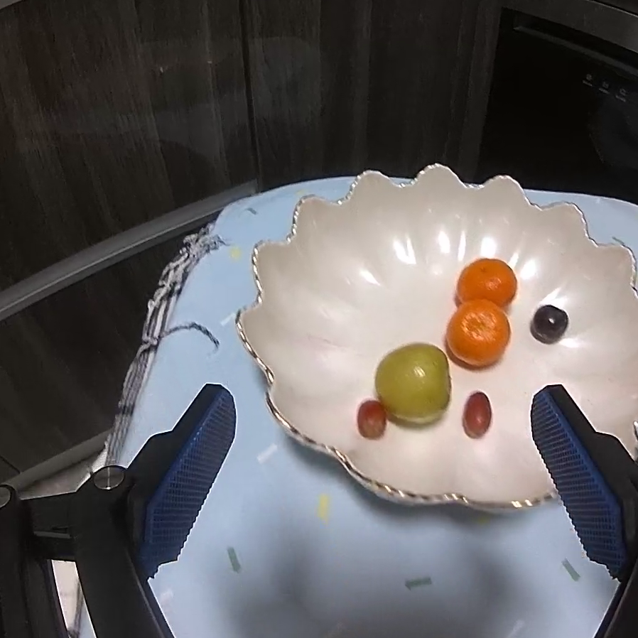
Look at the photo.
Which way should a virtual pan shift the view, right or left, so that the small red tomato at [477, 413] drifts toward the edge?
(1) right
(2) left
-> 2
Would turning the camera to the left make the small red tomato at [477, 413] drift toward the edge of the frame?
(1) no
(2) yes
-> 2
